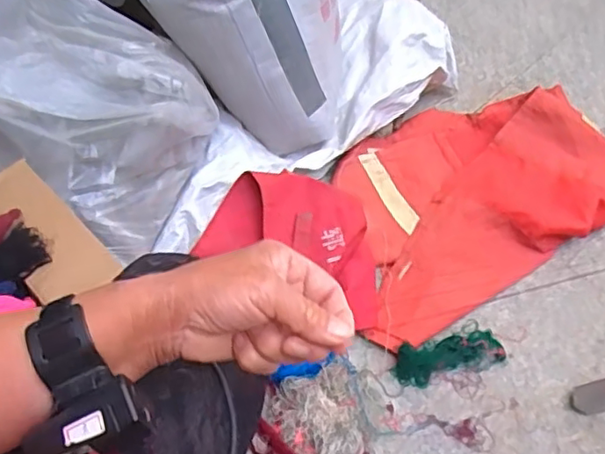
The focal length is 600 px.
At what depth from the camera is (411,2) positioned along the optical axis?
4.004 ft

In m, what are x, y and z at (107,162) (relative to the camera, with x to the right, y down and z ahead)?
(-0.280, -0.094, 0.836)

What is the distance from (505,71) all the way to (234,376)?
3.483 feet

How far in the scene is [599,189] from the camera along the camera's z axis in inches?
41.93

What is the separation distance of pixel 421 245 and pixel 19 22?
0.73 m

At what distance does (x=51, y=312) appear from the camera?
0.35m

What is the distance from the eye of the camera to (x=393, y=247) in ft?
3.32

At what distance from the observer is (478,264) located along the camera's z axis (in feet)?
3.35

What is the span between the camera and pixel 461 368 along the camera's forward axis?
931 millimetres

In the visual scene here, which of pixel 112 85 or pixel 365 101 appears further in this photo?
pixel 365 101

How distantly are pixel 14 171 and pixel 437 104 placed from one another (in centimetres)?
82.7

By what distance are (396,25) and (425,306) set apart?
0.53m

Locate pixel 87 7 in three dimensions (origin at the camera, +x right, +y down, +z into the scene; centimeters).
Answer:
(-32.0, -32.8, 85.8)

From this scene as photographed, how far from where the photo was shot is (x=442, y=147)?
3.803ft

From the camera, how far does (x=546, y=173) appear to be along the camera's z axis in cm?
109.3

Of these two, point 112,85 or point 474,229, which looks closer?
point 112,85

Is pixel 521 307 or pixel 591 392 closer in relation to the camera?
pixel 591 392

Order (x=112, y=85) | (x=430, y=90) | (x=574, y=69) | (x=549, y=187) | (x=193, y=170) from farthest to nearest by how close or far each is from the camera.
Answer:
(x=574, y=69) > (x=430, y=90) > (x=549, y=187) > (x=193, y=170) > (x=112, y=85)

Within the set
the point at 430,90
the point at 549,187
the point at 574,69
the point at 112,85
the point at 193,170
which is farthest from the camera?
the point at 574,69

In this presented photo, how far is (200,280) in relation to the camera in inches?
13.77

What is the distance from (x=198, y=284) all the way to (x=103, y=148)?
54.0 cm

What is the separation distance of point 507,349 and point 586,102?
1.984 ft

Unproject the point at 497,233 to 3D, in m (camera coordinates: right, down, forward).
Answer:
(0.316, 0.009, 1.042)
